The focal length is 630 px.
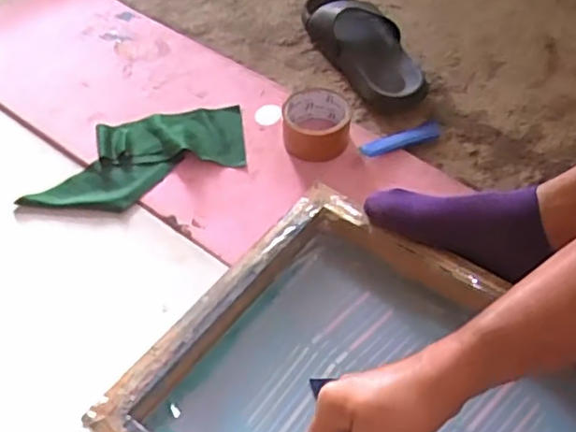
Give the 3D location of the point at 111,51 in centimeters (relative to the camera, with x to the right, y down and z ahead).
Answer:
(-25.6, -23.9, 91.8)

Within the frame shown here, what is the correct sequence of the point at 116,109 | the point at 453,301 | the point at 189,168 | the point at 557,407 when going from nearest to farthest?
1. the point at 557,407
2. the point at 453,301
3. the point at 189,168
4. the point at 116,109

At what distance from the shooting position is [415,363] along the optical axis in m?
0.454

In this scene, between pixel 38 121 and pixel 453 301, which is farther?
pixel 38 121

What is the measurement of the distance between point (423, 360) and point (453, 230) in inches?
8.63

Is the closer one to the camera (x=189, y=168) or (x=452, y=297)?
(x=452, y=297)

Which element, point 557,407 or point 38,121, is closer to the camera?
point 557,407

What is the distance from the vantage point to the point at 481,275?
0.621 m

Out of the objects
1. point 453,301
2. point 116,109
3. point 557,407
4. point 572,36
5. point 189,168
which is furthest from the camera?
point 572,36

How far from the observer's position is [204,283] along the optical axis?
0.673m

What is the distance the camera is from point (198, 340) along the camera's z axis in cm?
59.2

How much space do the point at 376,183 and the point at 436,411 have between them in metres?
0.363

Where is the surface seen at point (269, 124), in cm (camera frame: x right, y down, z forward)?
(-2.4, -11.9, 81.9)

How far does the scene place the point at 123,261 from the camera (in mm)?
693

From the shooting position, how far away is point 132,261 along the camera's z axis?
69.2 cm

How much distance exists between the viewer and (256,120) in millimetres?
828

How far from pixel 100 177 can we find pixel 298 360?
335 mm

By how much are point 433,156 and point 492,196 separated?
165 millimetres

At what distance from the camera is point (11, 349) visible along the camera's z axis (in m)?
0.633

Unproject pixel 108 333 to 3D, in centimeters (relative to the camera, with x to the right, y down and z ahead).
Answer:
(-18.3, 11.9, 64.1)

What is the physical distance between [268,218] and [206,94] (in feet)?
0.767

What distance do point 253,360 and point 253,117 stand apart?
354 mm

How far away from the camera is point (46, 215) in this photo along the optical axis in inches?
28.80
